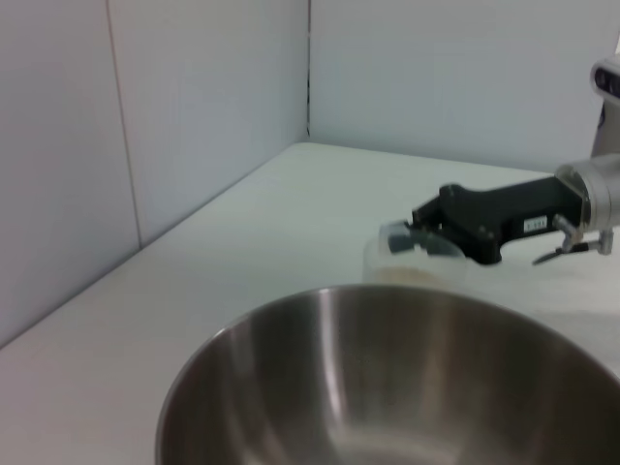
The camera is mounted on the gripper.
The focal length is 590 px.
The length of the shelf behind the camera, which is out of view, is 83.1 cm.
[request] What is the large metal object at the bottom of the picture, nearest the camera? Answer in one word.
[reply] Bowl
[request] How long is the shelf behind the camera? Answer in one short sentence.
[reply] The shelf is 83.1 cm long.
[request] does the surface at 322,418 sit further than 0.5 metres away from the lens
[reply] nope
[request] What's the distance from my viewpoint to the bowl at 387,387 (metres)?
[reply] Along the camera's viewing axis, the bowl at 387,387 is 0.365 metres out.
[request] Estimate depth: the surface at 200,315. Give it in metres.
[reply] Along the camera's viewing axis, the surface at 200,315 is 0.484 metres out.
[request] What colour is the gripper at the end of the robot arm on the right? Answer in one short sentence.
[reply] The gripper is black.
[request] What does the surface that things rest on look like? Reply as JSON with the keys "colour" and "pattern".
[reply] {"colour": "white", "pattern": "plain"}
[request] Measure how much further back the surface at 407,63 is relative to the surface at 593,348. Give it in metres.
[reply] Behind the surface at 593,348, at a greater camera distance, sits the surface at 407,63, by 0.348 metres.
